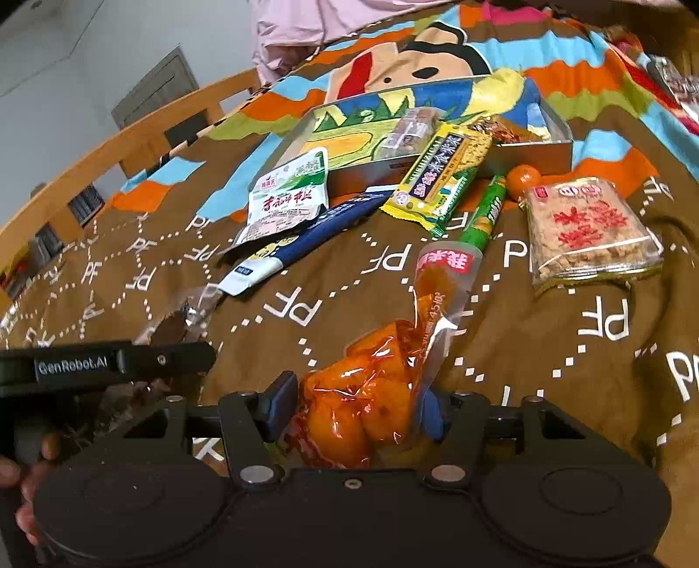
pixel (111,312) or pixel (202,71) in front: pixel (111,312)
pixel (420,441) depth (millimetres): 115
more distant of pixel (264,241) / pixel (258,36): pixel (258,36)
